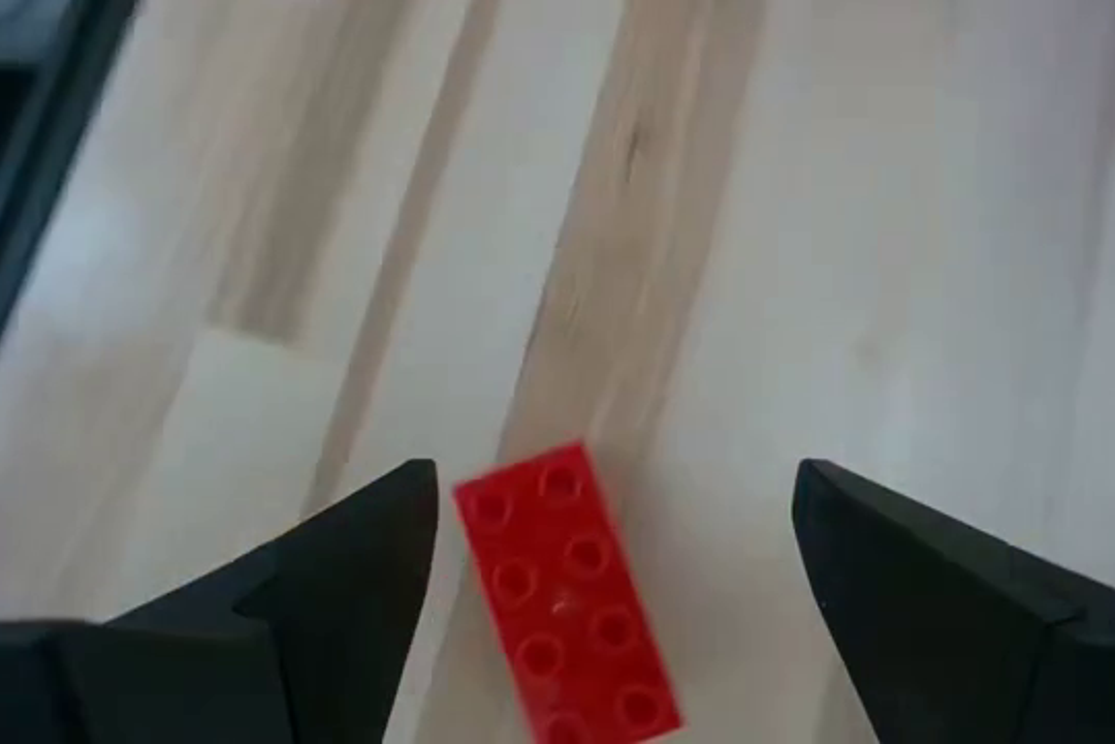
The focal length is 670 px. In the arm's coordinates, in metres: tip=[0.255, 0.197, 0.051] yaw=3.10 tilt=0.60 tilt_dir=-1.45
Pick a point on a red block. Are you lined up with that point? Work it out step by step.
Red block: at (564, 596)
Spot straight below the gripper: (622, 501)
Error right in the image: about -0.012 m
Error up in the image: about -0.021 m
Image right, in the arm's axes = (cos(yaw), sin(yaw)) = (cos(3.10), sin(3.10)) = (-0.999, 0.042)
Image up, in the arm's axes = (-sin(yaw), cos(yaw)) = (-0.042, -0.999)
Move = error right * image right + error up * image up = -0.012 * (-0.999, 0.042) + (-0.021) * (-0.042, -0.999) = (0.013, 0.020) m
Goal = tip + move = (0.255, 0.197) + (0.013, 0.020) = (0.268, 0.217) m
Length of the move = sqrt(0.013^2 + 0.020^2) = 0.024 m
Lined up (within 0.02 m)? 0.024 >= 0.02, so no
